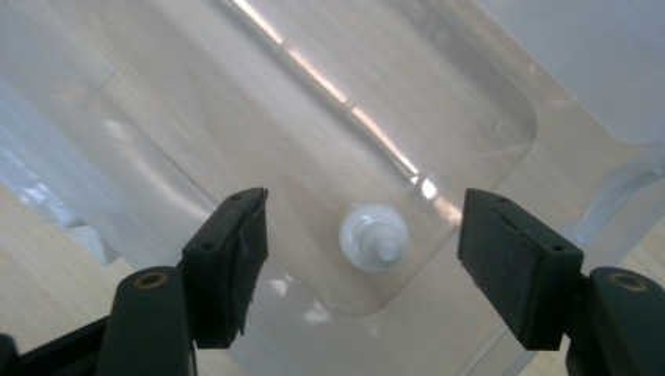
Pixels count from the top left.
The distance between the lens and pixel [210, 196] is 203 millimeters.
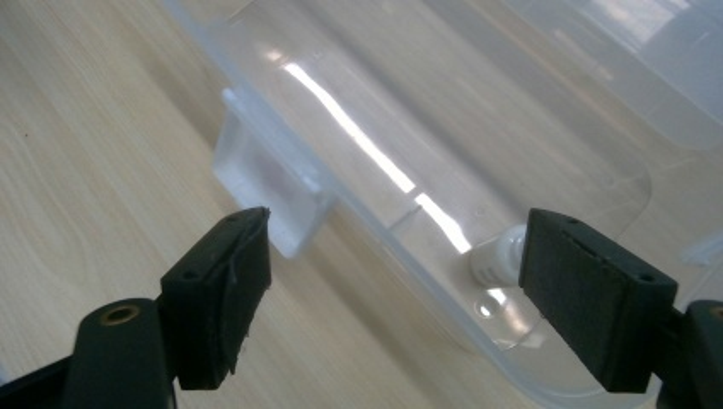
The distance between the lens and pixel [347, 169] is 252 millimeters.
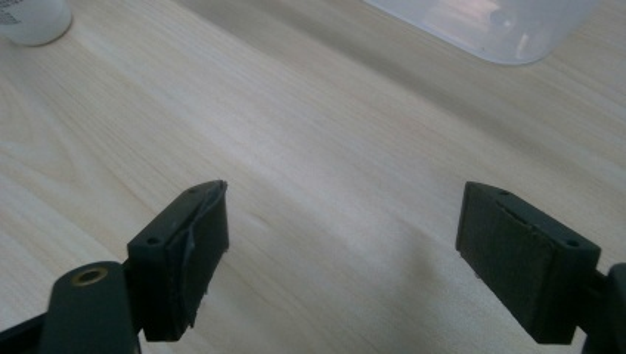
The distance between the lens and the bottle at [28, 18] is 145 millimeters.
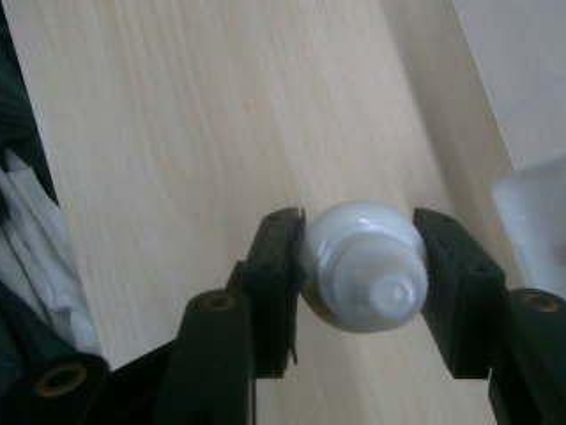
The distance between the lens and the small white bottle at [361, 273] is 76 millimeters.
